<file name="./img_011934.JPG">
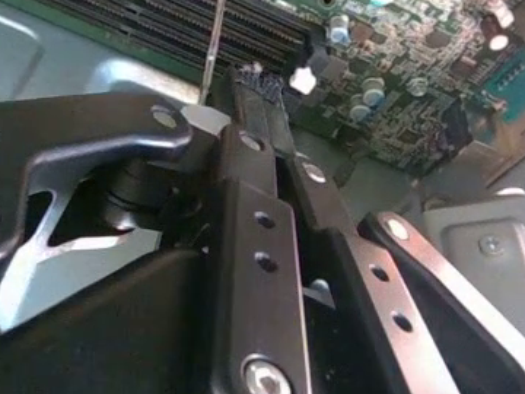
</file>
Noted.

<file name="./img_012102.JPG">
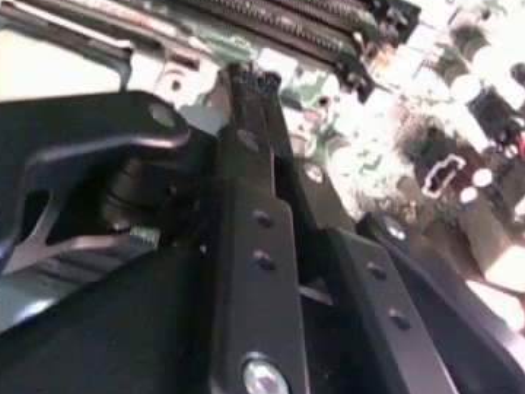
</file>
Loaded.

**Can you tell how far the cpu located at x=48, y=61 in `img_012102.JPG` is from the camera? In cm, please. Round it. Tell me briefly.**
About 16 cm from the camera.

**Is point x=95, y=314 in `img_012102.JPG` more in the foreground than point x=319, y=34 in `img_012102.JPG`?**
yep

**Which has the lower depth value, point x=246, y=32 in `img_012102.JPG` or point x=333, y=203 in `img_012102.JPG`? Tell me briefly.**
That's point x=333, y=203 in `img_012102.JPG`.

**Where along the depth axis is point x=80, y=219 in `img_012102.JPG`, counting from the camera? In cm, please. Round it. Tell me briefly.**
About 11 cm from the camera.

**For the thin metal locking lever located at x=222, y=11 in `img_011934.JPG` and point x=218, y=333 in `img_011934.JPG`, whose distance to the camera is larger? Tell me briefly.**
That's the thin metal locking lever located at x=222, y=11 in `img_011934.JPG`.

